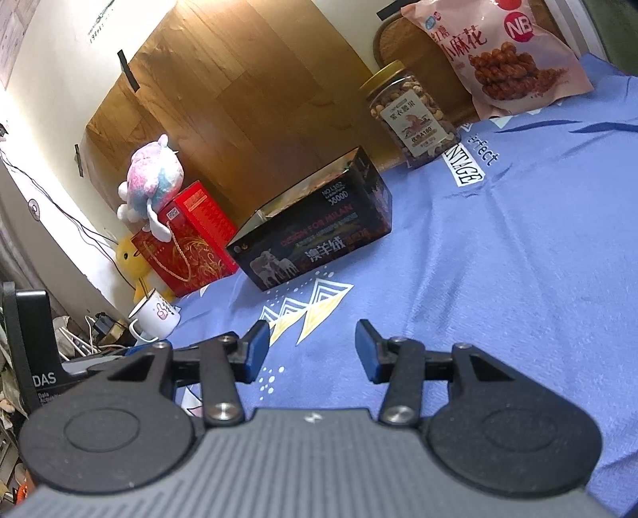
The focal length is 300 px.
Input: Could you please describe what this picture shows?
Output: A tilted view from above a black and blue gripper shows a blue cloth-covered surface with a dark box, a jar of nuts, a pink snack bag, a red box and a plush toy, with a brown board leaning against the wall behind them.
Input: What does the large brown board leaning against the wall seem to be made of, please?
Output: It seems to be made of wood.
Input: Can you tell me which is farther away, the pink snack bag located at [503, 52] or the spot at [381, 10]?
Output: spot at [381, 10]
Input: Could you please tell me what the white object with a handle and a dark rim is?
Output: It is a mug.
